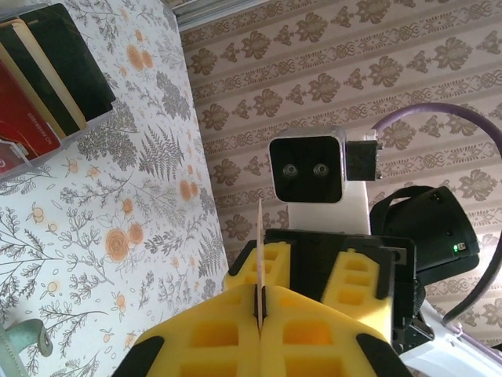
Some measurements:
- Starting from the current fingertip position, how should the arm move in the gripper frame to reach the red card at (17, 129)? Roughly is fine.
- 18 centimetres left, 1 centimetre up, 16 centimetres forward
- sideways and vertical correction to aim the gripper at the holder at (100, 115)? Roughly is fine.
- 15 centimetres left, 1 centimetre up
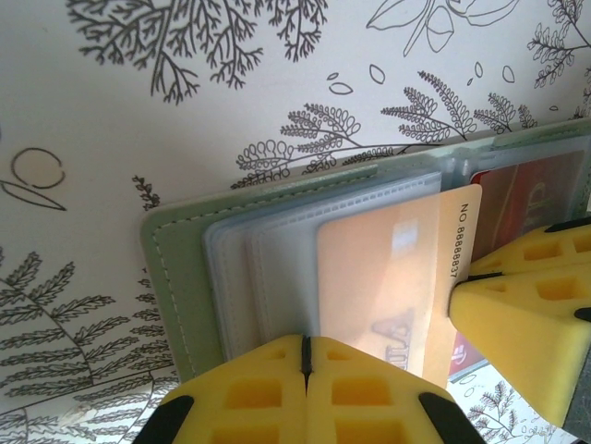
- Starting from the current fingertip position, how should the arm move in the gripper frame to reach the card holder at (171, 277)? Roughly is fine.
- 3 centimetres left, 3 centimetres up, 0 centimetres back
